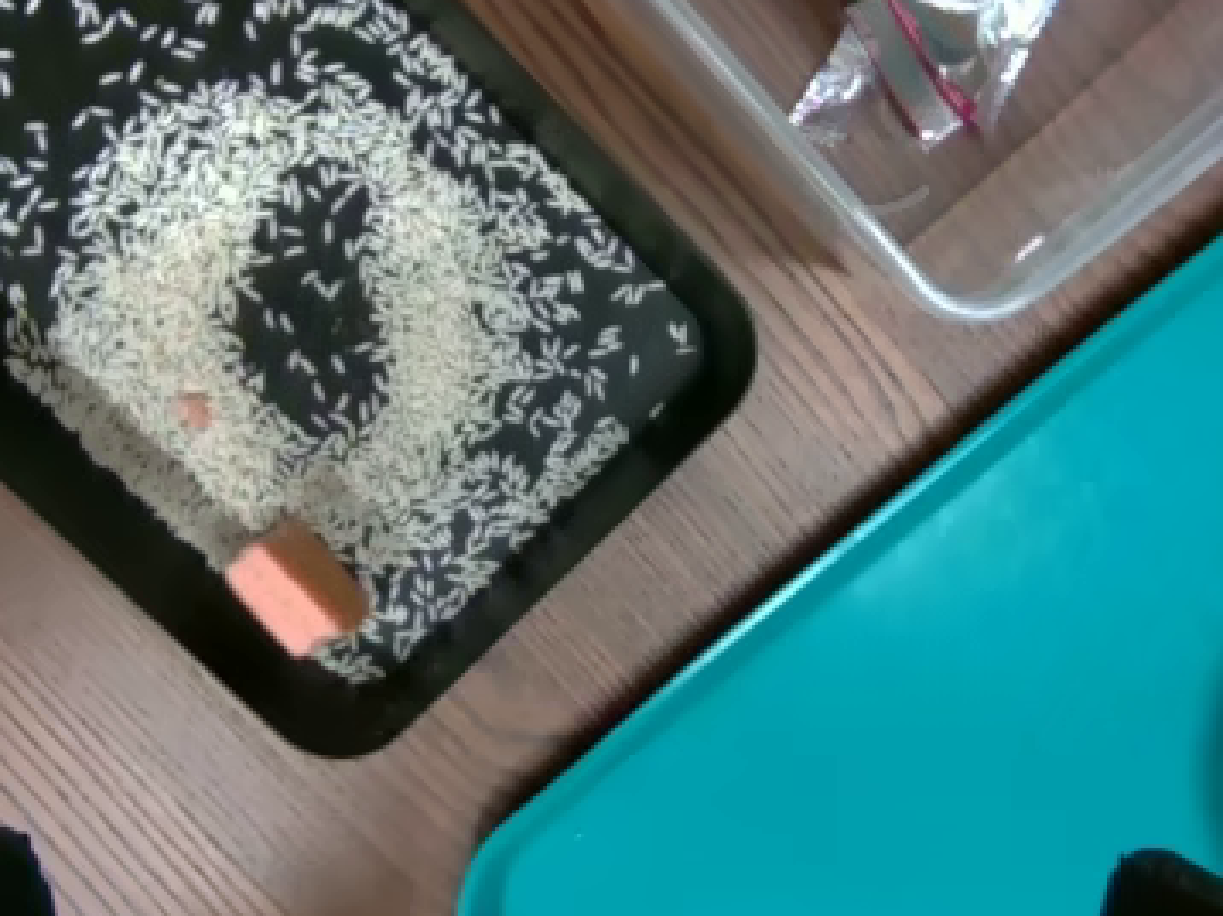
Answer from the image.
Operator: At what distance from the camera does the orange cube at [288, 579] appear?
Options: 21.8 inches | 12.7 inches
Robot: 12.7 inches
Operator: Am I right that the orange cube at [288, 579] is wider than 3 inches?
Options: Yes | No
Robot: No
